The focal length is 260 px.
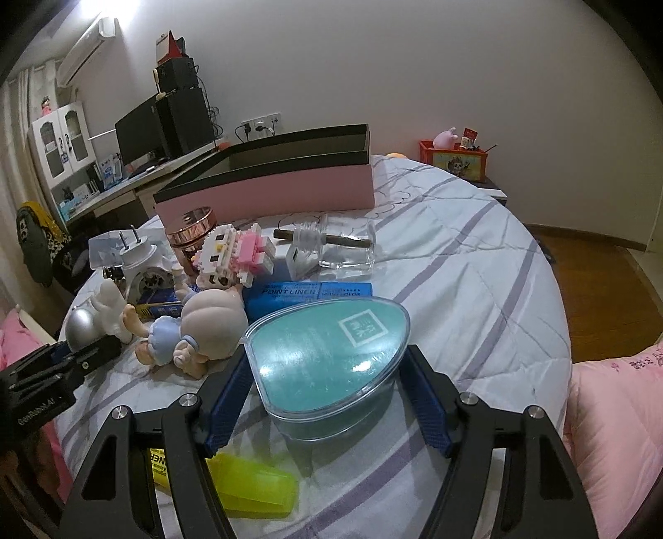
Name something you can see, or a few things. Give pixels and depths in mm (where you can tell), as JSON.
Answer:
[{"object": "blue pen box", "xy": [306, 292], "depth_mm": 147}, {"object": "clear lid", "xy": [327, 352]}, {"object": "clear bottle", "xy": [331, 245]}, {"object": "baby doll", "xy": [199, 331], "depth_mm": 115}, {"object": "yellow highlighter", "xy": [248, 489], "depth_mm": 68}, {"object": "copper jar", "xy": [190, 228], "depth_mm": 170}]

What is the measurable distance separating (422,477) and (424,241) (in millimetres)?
158

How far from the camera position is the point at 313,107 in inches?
43.60

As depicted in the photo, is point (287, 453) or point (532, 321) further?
point (532, 321)

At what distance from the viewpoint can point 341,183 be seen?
229 mm

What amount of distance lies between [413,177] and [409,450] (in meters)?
0.302

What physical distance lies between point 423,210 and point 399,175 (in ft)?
0.363

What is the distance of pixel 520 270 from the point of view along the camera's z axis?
0.467 feet

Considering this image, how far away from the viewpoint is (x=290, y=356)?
0.093 metres

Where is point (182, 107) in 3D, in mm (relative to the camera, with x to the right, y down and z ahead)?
(-731, -901, 913)

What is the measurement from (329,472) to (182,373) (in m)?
0.098

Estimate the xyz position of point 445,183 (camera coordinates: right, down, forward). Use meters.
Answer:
(0.143, -0.121, 0.265)

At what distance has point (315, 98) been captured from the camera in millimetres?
1073

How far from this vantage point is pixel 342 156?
0.696 feet

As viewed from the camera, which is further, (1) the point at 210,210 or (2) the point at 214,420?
(1) the point at 210,210

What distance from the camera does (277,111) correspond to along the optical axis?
3.742ft

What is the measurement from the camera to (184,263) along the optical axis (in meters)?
0.188

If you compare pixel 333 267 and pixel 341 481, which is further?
pixel 333 267
